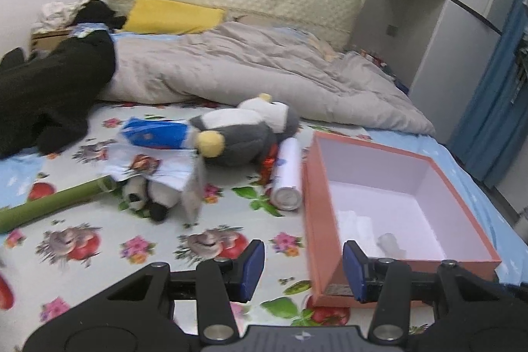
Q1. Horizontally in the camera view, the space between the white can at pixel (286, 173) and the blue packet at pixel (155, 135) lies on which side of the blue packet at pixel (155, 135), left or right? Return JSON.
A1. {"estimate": "right"}

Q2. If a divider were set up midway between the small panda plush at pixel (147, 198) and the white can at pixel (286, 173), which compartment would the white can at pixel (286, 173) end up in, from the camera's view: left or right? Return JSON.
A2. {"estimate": "right"}

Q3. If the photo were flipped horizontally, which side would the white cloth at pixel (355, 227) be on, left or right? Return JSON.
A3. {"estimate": "left"}

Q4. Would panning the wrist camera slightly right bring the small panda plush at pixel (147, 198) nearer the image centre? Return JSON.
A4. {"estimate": "no"}

